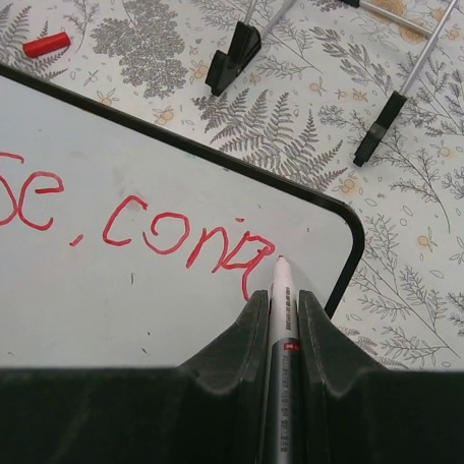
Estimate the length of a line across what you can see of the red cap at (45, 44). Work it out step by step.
Physical span ≈ 4.2 cm
Edges: (25, 51), (68, 38)
Span in pixels = √((68 − 25)² + (51 − 38)²) = 45 px
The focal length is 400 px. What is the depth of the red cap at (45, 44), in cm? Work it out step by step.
Depth = focal length × physical span ÷ span in pixels = 400 × 4.2 ÷ 45 = 37.3 cm
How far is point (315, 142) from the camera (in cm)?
35.8
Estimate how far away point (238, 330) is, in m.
0.104
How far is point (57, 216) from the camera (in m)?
0.218
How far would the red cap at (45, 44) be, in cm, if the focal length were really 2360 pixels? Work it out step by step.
Depth = focal length × physical span ÷ span in pixels = 2360 × 4.2 ÷ 45 = 220.3 cm
